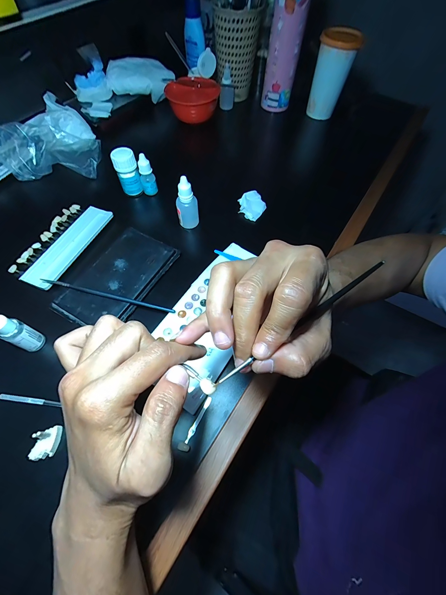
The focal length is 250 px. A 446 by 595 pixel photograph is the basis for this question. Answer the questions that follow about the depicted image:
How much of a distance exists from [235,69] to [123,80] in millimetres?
226

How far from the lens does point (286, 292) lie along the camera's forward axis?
0.486ft

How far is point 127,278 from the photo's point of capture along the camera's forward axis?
327 mm

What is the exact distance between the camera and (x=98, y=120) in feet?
1.620

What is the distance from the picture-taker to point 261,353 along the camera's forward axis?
160 millimetres

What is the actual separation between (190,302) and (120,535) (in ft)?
0.708

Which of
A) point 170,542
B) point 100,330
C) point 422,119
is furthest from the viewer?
point 422,119

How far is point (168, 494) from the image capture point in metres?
0.232

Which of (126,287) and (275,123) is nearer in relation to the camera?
(126,287)

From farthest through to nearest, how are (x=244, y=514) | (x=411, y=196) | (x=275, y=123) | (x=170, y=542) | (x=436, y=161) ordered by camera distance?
1. (x=411, y=196)
2. (x=436, y=161)
3. (x=275, y=123)
4. (x=244, y=514)
5. (x=170, y=542)

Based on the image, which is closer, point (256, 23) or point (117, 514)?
point (117, 514)

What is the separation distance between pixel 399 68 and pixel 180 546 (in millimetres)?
809

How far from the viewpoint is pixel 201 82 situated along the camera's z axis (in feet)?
1.686

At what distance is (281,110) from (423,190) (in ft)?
2.754

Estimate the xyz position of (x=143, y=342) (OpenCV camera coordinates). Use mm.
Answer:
(-57, 32, 180)

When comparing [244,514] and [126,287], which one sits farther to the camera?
[244,514]

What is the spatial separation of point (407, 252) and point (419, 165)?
848mm

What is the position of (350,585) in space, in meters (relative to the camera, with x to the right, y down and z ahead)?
(0.127, 0.287, 0.251)

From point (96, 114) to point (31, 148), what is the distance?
15.1 cm

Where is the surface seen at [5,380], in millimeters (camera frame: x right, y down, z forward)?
(-351, 134, 405)

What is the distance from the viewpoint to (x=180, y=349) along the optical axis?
0.171 m

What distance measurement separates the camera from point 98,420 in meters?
0.137

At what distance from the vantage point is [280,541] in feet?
1.255
